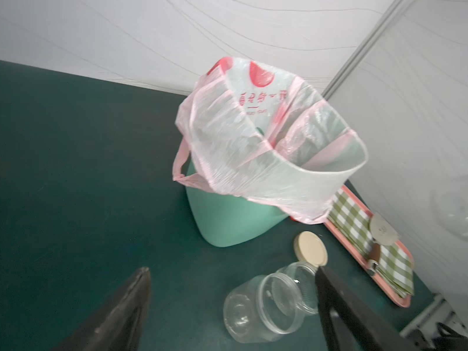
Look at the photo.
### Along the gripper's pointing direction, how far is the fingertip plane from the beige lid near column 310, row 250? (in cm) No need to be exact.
27 cm

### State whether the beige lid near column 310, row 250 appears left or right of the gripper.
right

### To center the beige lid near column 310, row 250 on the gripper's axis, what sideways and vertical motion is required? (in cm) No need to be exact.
right 18 cm, down 28 cm

